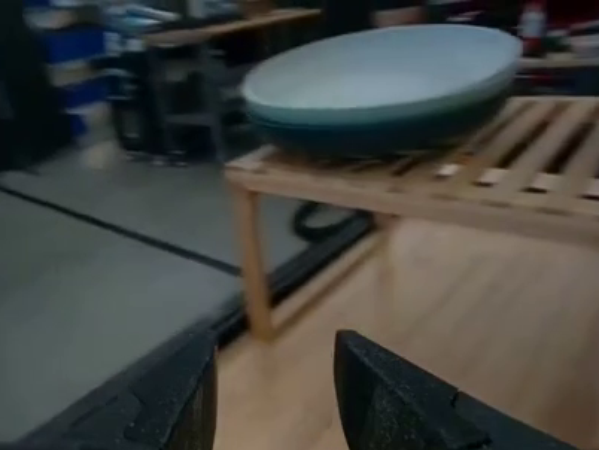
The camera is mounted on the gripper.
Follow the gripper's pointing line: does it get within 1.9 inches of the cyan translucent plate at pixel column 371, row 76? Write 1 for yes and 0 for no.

0

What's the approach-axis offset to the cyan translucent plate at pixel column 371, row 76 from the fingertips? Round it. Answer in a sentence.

The forward offset of the cyan translucent plate at pixel column 371, row 76 from the gripper's fingertips along the gripper's pointing direction is 11 inches.

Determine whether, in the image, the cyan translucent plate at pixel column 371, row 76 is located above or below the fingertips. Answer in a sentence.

In the image, the cyan translucent plate at pixel column 371, row 76 is above the fingertips.

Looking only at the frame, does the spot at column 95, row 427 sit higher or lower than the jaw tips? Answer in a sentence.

In the frame, the spot at column 95, row 427 appears lower than the jaw tips.

